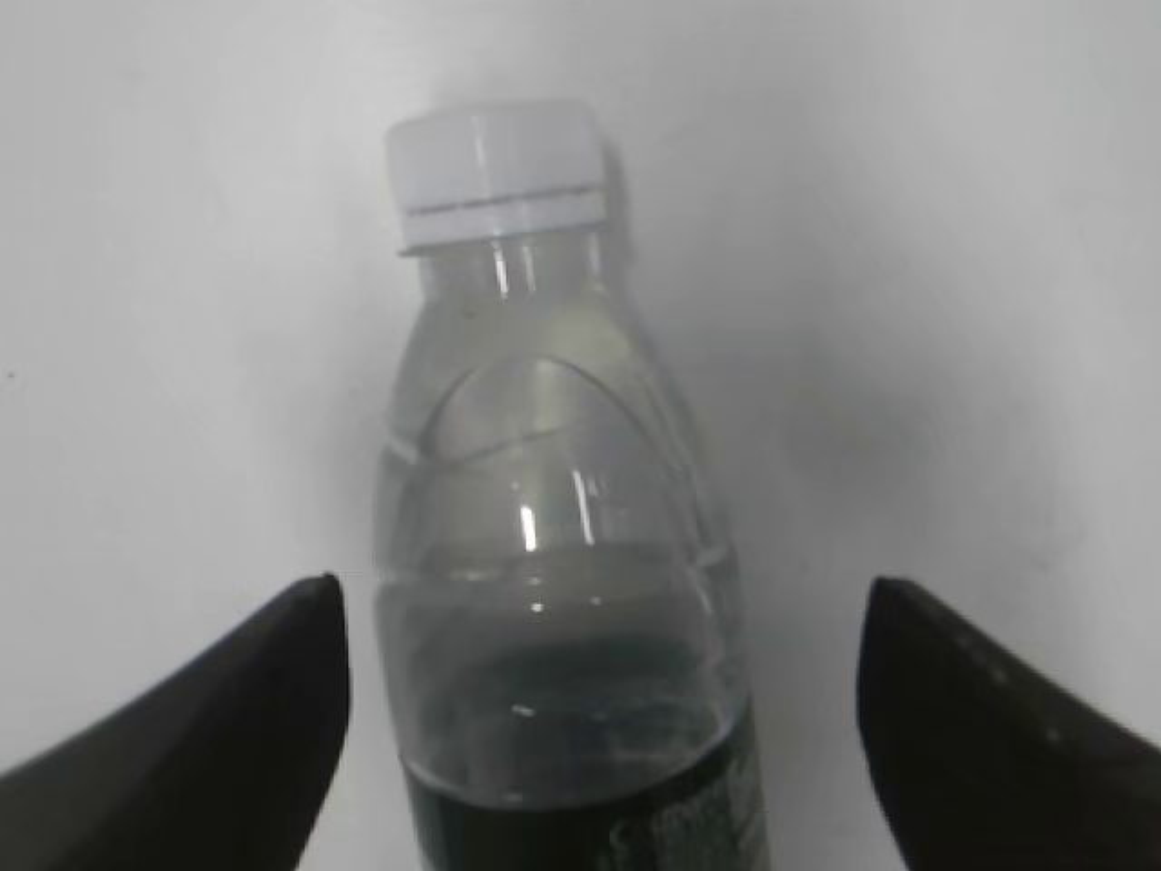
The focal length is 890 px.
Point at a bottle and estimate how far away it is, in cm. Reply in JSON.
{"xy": [557, 608], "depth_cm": 13.0}
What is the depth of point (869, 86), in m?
0.16
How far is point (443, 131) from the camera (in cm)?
15.4
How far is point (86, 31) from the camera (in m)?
0.15
